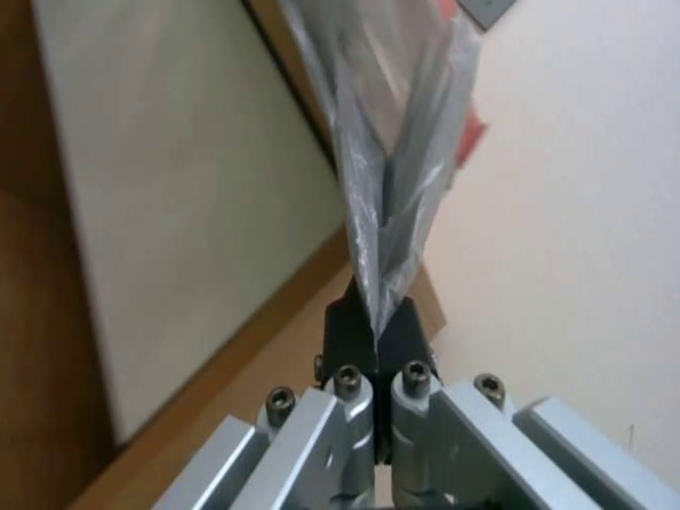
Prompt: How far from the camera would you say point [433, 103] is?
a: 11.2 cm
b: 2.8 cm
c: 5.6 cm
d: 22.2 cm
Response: a

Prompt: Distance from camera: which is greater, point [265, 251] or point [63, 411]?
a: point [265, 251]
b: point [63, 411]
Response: b

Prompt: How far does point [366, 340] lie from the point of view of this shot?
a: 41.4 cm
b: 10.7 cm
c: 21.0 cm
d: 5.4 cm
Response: b

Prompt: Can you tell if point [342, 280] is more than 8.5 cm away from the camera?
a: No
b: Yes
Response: b

